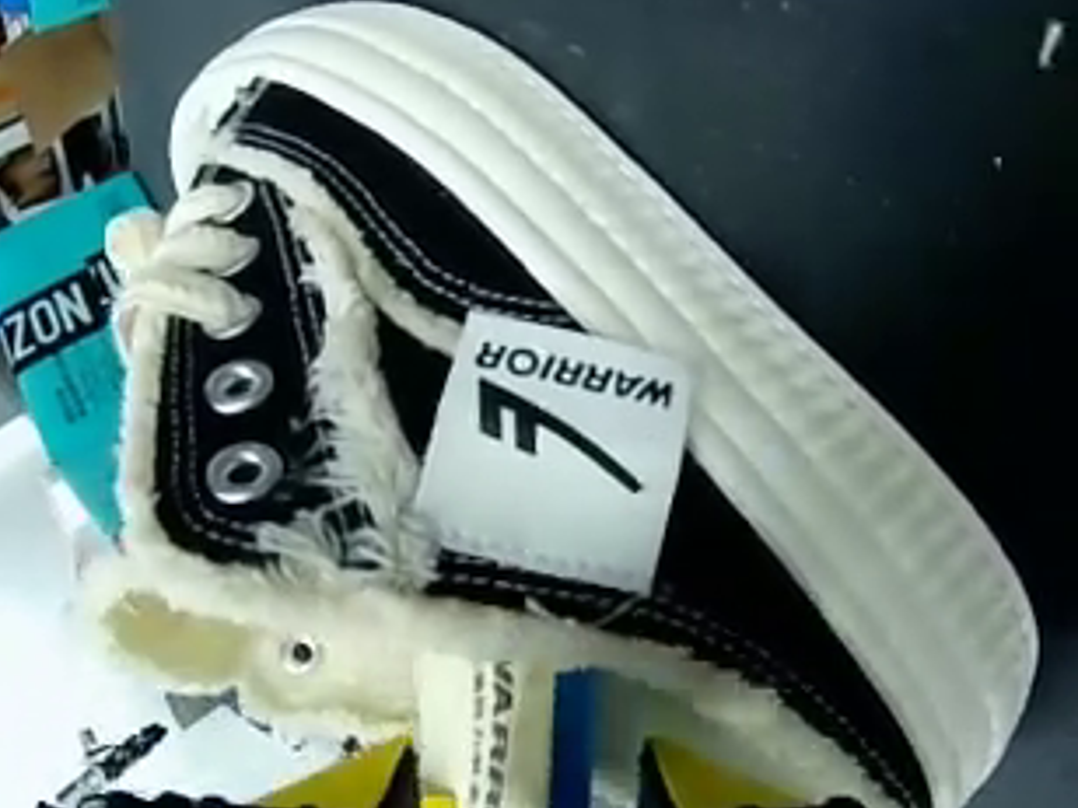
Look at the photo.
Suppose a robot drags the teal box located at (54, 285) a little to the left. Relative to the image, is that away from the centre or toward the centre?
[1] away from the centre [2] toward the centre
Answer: 1
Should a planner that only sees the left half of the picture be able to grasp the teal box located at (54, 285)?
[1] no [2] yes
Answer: 2
